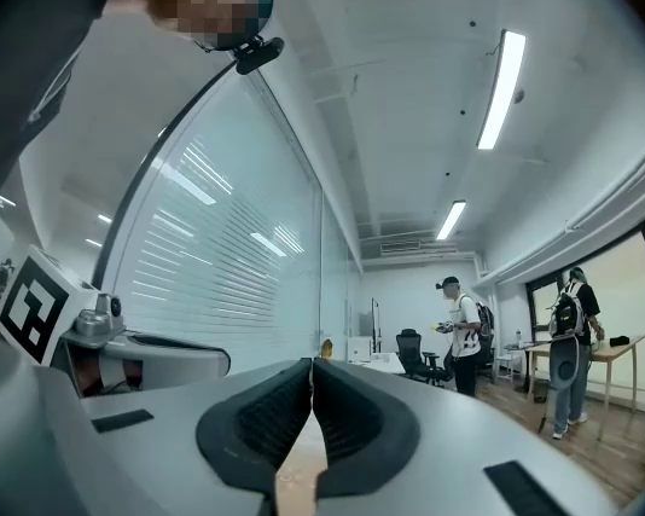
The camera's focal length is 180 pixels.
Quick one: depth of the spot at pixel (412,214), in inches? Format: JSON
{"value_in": 144.8}
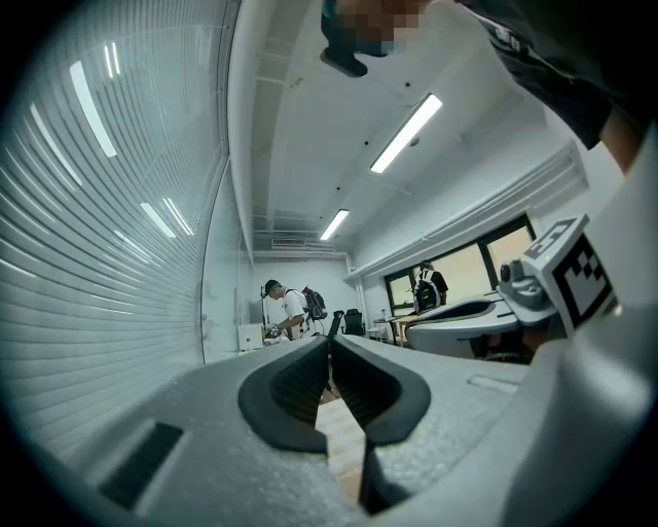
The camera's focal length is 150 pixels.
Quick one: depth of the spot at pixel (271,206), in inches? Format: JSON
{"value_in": 125.8}
